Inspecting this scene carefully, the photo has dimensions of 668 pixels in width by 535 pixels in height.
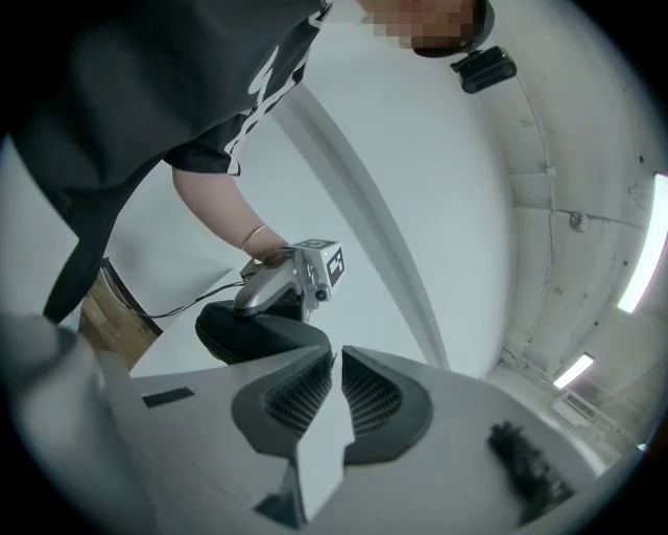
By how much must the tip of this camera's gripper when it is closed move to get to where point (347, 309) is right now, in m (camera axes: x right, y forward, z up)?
(0.063, 0.801, -0.207)

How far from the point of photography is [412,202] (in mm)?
698

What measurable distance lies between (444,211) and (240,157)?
1.089 meters

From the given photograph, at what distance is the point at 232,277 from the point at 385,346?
1112 mm

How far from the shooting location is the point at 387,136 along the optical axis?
1.940 ft

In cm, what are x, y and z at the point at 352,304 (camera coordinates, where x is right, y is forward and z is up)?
(8.7, 90.9, -22.9)

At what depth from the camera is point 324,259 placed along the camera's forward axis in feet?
0.738

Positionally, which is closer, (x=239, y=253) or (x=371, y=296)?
(x=239, y=253)

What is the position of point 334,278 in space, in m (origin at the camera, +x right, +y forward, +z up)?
(-0.005, 0.256, -0.021)

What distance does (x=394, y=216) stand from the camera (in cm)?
68.4

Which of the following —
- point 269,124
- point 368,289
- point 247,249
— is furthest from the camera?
point 368,289

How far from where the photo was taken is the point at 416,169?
2.187 ft

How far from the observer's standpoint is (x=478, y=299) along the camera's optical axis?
1.131m

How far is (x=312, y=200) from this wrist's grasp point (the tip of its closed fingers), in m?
0.720

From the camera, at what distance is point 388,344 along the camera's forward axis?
3.606 feet

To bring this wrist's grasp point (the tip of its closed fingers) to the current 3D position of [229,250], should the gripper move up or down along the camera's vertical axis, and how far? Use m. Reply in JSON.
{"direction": "up", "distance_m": 0.123}

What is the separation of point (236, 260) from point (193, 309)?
13.39 inches

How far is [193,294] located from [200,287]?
2.35 inches

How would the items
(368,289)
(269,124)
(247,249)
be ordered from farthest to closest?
1. (368,289)
2. (269,124)
3. (247,249)

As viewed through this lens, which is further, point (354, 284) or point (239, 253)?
point (354, 284)

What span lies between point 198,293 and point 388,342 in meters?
1.249

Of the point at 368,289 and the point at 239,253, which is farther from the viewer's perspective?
the point at 368,289

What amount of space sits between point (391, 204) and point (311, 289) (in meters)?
0.610

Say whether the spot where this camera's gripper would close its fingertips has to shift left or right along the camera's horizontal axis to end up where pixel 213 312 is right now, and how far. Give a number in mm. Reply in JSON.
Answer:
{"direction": "left", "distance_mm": 105}

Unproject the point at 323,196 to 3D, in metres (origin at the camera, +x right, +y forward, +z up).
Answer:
(-0.070, 0.726, 0.334)

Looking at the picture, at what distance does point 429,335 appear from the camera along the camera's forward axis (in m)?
1.229

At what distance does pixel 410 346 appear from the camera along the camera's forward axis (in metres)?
1.198
